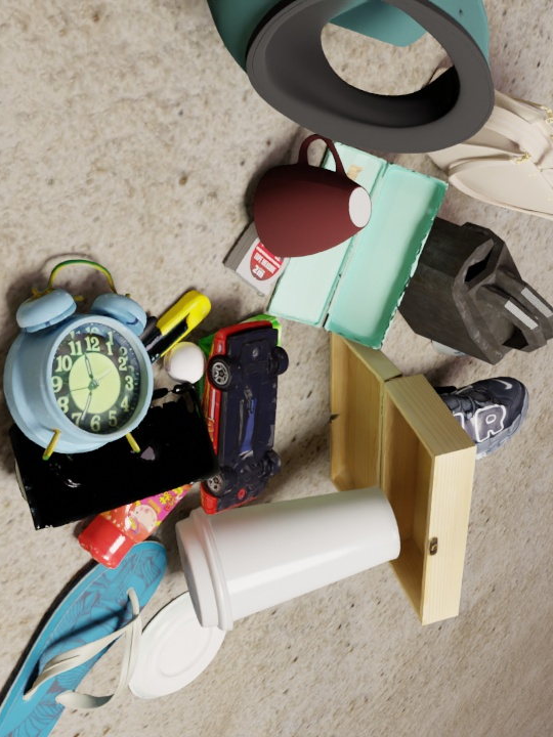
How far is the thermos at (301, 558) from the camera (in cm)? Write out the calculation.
Edges: (184, 575), (396, 521)
Physical span parallel to the image plane: about 23.4 cm
Span in pixels = sqrt((396 - 184)^2 + (575 - 521)^2) = 219 px
Focal length: about 940 px
Distance from the camera = focal length * physical span / span in pixels = 940 * 23.4 / 219 = 100.4 cm
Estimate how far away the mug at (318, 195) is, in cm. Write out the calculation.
Edges: (260, 243), (352, 179)
Physical span parallel to the image plane: about 10.3 cm
Span in pixels = sqrt((352 - 260)^2 + (243 - 179)^2) = 112 px
Distance from the camera = focal length * physical span / span in pixels = 940 * 10.3 / 112 = 86.4 cm
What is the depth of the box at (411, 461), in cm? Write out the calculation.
Edges: (422, 376), (422, 623)
Physical span parallel to the image plane: about 27.2 cm
Span in pixels = 623 - 376 = 247 px
Distance from the camera = focal length * physical span / span in pixels = 940 * 27.2 / 247 = 103.5 cm
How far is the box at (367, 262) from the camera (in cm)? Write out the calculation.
Edges: (396, 164), (325, 330)
Physical span parallel to the image plane: about 18.4 cm
Span in pixels = sqrt((396 - 325)^2 + (330 - 164)^2) = 181 px
Distance from the camera = focal length * physical span / span in pixels = 940 * 18.4 / 181 = 95.6 cm
